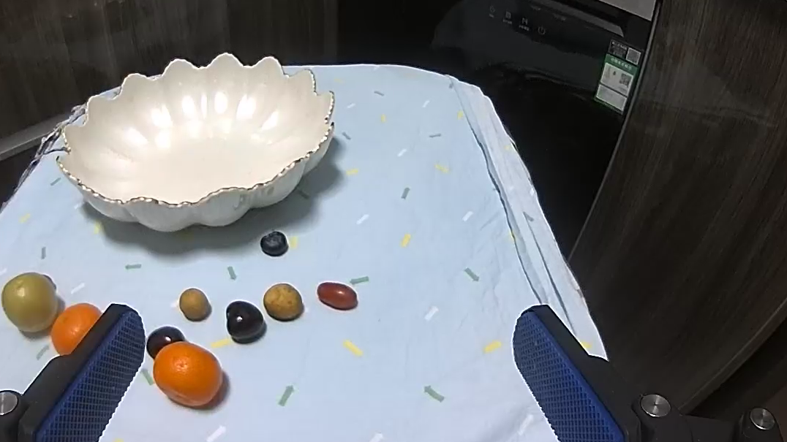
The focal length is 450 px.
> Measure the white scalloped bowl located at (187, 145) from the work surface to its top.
6.7 cm
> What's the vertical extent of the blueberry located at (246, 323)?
1.9 cm
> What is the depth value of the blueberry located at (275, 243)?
37.0 cm
